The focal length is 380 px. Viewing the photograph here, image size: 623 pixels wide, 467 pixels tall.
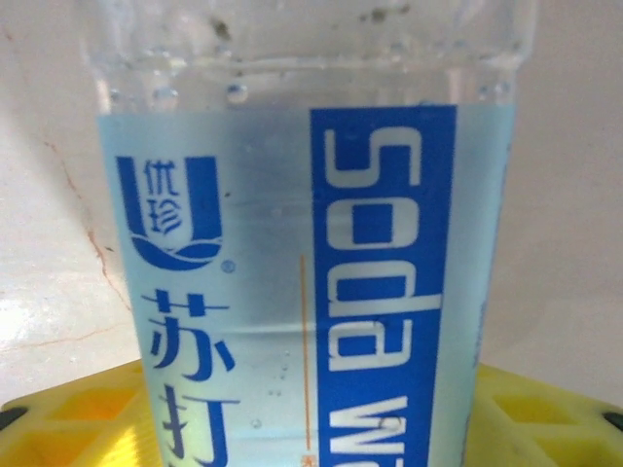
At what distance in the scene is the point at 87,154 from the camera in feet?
0.31

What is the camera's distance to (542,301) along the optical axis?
113 millimetres

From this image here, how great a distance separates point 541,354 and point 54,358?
0.485ft

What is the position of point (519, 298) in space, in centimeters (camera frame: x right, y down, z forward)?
(6.2, 1.9, 11.2)

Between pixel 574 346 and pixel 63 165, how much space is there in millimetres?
156

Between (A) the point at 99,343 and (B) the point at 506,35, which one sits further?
(A) the point at 99,343

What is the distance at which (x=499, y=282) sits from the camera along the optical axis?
11.0 centimetres

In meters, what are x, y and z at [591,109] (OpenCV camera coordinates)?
(0.072, -0.032, 0.096)

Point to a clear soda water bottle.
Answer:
(302, 263)

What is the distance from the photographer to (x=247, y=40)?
0.05 meters

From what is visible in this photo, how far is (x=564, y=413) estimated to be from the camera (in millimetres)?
66

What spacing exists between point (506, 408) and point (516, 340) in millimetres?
54

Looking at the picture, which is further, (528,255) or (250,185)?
(528,255)

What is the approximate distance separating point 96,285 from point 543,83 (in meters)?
0.13

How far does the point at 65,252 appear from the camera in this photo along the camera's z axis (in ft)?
0.33

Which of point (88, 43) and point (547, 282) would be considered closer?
point (88, 43)

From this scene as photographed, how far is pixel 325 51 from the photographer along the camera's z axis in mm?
48

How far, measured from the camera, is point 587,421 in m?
0.06
